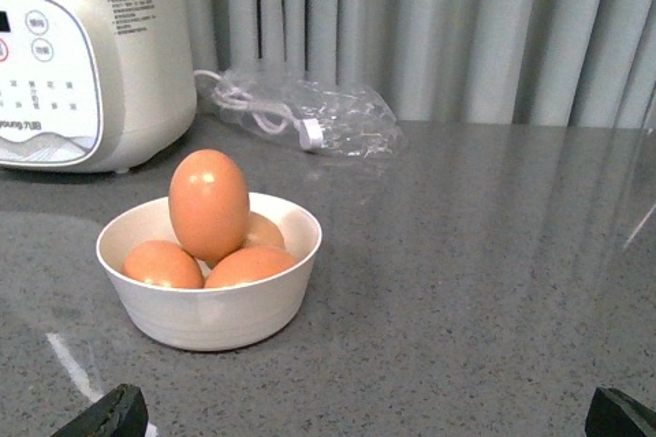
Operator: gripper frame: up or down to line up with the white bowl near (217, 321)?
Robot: down
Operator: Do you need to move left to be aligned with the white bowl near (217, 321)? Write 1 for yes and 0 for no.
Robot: 1
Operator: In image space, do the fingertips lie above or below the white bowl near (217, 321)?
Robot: below
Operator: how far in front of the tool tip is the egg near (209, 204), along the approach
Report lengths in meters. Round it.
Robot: 0.18 m
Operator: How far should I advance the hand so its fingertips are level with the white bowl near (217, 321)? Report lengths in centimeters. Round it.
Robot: 14 cm
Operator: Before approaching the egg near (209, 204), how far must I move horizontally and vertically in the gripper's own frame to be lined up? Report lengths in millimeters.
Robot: 61 mm to the left and 35 mm down
